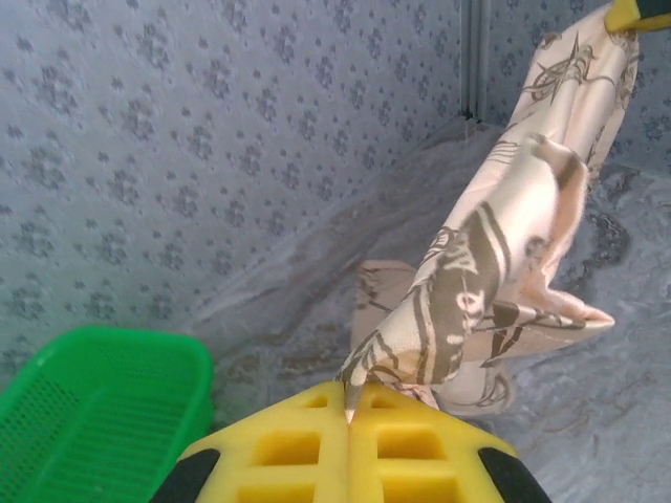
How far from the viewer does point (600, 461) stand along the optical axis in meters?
0.409

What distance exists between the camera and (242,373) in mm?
563

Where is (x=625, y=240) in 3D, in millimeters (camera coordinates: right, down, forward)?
(412, -17, 589)

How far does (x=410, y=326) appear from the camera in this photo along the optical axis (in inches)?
3.06

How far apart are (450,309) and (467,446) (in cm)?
2.4

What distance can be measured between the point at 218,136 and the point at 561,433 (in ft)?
1.833

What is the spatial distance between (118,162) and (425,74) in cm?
59.0

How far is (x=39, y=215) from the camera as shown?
47.0 centimetres

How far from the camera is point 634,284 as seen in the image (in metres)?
0.538

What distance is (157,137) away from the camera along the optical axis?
1.712 feet

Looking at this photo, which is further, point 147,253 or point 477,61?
point 477,61

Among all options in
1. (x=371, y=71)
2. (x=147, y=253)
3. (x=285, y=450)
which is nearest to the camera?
(x=285, y=450)

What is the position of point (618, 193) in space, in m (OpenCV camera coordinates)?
(0.446, -0.095, 0.655)

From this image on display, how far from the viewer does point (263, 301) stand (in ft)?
2.121

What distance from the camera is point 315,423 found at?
0.235ft

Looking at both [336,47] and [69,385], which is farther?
[336,47]

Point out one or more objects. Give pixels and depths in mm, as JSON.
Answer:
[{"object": "t-shirt", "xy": [493, 272], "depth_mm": 79}, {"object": "green basket", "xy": [94, 409], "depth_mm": 557}]

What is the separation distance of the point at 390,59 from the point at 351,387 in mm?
755
